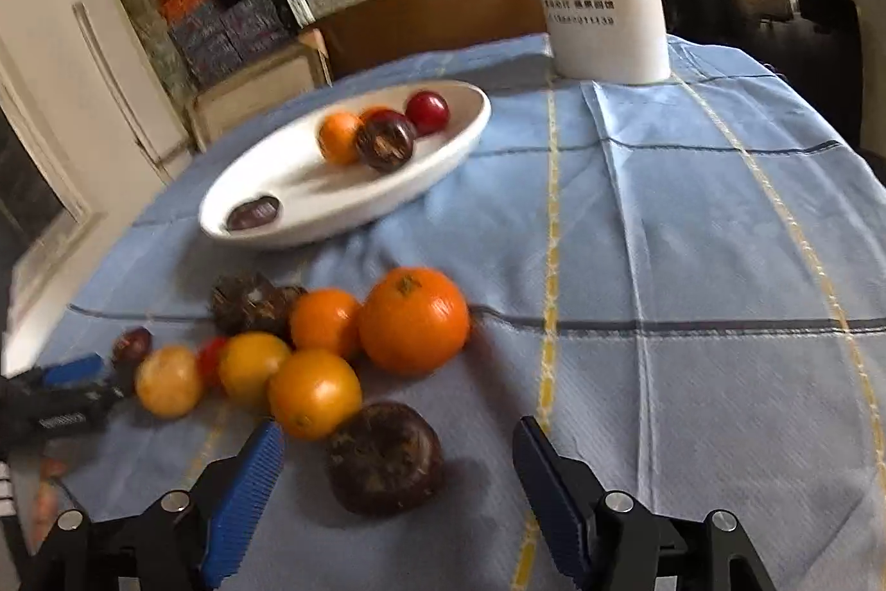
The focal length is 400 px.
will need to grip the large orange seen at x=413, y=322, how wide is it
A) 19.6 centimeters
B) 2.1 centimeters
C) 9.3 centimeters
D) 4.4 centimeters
D
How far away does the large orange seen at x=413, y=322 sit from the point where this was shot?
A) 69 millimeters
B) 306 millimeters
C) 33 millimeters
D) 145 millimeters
D
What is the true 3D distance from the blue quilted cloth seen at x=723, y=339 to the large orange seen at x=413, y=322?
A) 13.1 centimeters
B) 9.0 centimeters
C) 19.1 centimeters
A
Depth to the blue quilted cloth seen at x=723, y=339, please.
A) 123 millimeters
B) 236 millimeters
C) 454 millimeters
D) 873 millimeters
A
